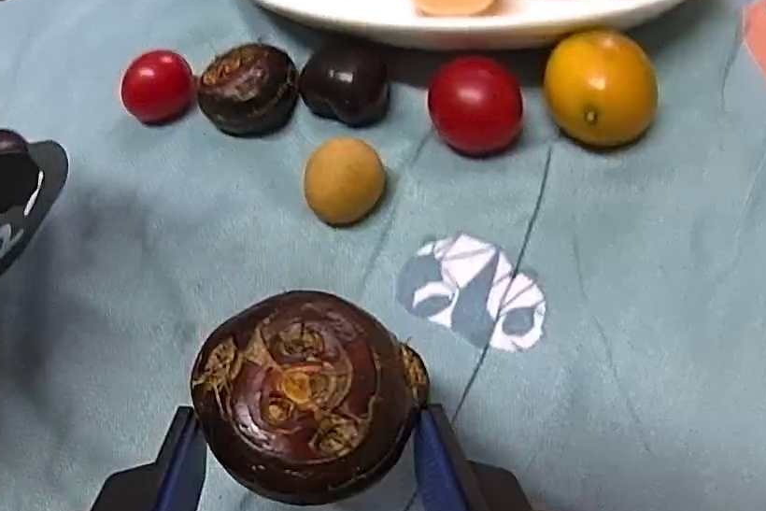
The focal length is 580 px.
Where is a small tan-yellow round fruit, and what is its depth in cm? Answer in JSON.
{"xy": [345, 169], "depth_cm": 17.1}
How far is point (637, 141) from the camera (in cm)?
16.6
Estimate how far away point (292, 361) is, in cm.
10.6
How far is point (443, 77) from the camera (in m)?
0.174
